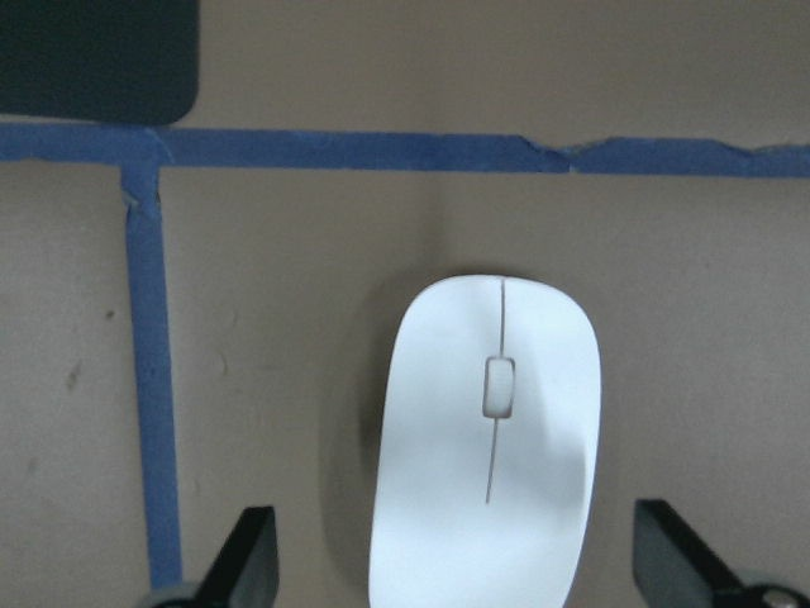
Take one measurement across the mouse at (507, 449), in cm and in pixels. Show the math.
Actual size ≈ 5.8 cm
Edge pixels: (382, 436), (595, 459)
Size in pixels = √((595 - 382)² + (459 - 436)²) = 214 px
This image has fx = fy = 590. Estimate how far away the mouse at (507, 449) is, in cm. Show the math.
Distance = focal length · actual size / size in pixels = 590 · 5.8 / 214 = 16.0 cm
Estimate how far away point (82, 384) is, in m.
0.17
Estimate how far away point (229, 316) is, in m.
0.17
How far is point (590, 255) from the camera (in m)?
0.17
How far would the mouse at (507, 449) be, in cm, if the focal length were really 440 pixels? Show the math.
Distance = focal length · actual size / size in pixels = 440 · 5.8 / 214 = 11.9 cm
